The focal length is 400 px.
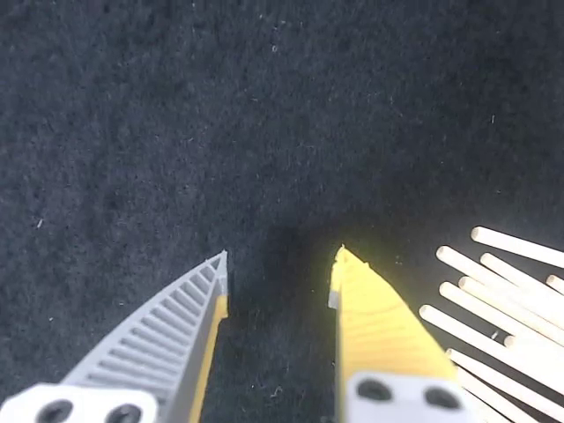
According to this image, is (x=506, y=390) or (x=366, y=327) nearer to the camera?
(x=366, y=327)

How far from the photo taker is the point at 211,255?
0.143 m

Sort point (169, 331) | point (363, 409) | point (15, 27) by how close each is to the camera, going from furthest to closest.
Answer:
1. point (15, 27)
2. point (169, 331)
3. point (363, 409)

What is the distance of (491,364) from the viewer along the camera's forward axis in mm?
152

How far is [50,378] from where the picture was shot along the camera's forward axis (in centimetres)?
14.7

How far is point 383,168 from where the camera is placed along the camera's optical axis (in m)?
0.141

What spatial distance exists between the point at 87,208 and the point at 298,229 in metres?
0.074

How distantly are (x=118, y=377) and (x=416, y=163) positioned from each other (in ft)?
0.371

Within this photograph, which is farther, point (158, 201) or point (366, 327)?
point (158, 201)

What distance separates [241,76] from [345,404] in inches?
4.07

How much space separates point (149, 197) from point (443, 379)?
0.104 meters

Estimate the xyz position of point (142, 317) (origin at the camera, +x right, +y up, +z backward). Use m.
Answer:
(-0.032, -0.027, -0.099)

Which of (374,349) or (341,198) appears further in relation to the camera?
(341,198)

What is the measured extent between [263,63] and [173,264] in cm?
7.6

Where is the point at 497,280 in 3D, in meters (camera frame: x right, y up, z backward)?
(0.081, -0.027, -0.145)

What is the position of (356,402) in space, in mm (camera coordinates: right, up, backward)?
(16, -36, -75)

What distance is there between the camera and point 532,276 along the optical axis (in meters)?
0.146

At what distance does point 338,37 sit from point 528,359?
0.448 feet

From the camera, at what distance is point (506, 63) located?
138 millimetres

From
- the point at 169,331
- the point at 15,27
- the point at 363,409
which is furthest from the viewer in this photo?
the point at 15,27

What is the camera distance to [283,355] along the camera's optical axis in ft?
0.489

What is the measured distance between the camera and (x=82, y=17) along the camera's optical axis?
0.429 ft

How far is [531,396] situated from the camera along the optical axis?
6.04 inches
